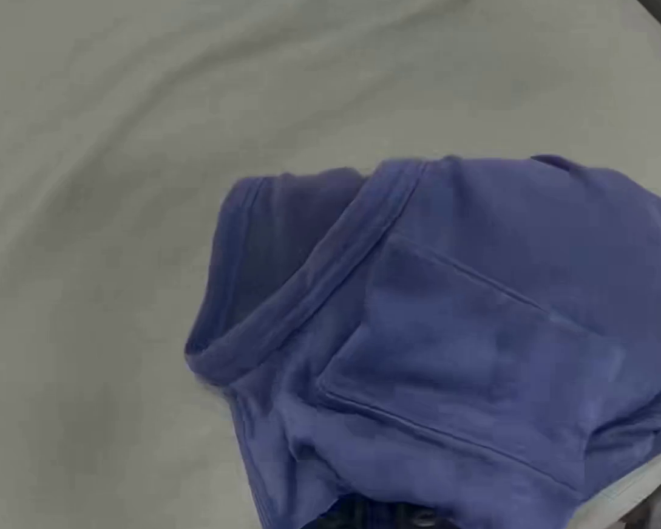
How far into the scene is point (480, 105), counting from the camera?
18.7 centimeters.
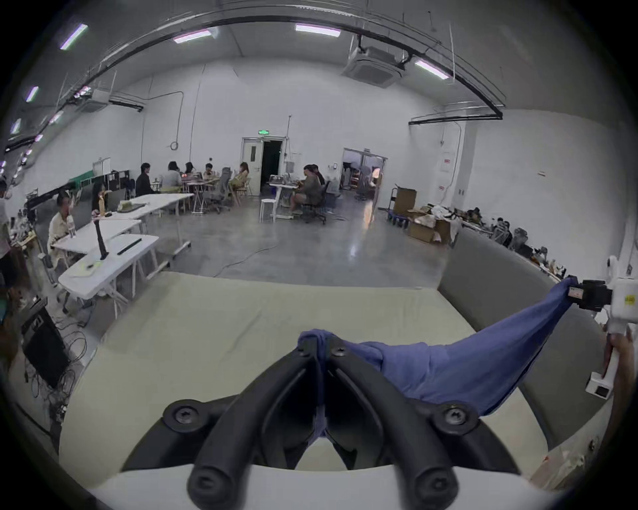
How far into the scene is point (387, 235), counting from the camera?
424.0 centimeters.
